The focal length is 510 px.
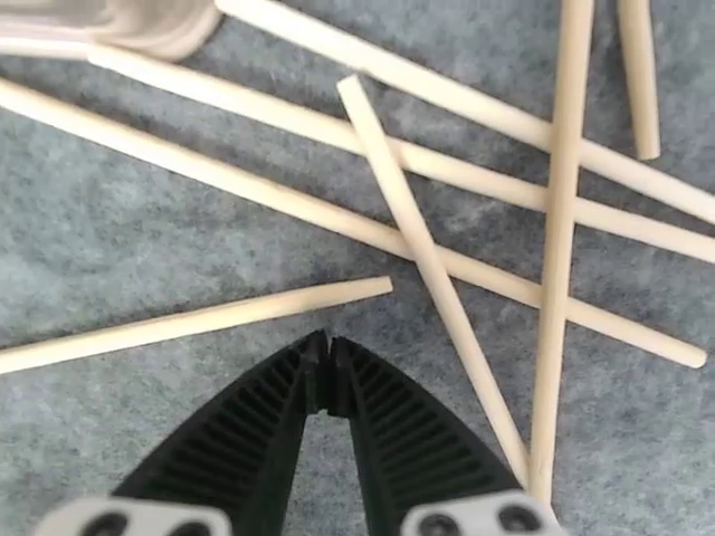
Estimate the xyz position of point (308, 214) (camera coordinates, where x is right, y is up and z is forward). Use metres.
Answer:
(-0.010, 0.011, 0.122)

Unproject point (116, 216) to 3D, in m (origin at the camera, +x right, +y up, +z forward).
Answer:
(-0.056, 0.011, 0.121)

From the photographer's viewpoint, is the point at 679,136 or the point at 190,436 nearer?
the point at 190,436

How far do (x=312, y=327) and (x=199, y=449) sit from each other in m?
0.051

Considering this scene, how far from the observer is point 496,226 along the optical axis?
0.128 metres

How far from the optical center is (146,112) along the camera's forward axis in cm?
11.5

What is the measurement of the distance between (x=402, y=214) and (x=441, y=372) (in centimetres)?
4.7

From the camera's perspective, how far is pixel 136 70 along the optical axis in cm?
11.1

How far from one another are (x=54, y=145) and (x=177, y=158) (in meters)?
0.027

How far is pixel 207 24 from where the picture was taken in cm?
11.0

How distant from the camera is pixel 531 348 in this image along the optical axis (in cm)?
13.9

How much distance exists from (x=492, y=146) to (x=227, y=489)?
3.68 inches

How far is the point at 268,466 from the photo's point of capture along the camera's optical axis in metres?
0.084

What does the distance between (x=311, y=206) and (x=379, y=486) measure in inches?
2.57

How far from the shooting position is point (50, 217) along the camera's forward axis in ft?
0.394

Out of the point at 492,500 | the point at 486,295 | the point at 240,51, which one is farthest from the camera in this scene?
the point at 486,295

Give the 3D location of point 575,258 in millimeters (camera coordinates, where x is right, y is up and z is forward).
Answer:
(58, 1, 132)

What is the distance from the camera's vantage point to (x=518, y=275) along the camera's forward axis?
133mm

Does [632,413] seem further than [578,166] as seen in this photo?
Yes

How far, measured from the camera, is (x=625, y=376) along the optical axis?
0.472ft

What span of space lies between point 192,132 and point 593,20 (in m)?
0.095

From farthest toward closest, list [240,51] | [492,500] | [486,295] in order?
[486,295] → [240,51] → [492,500]
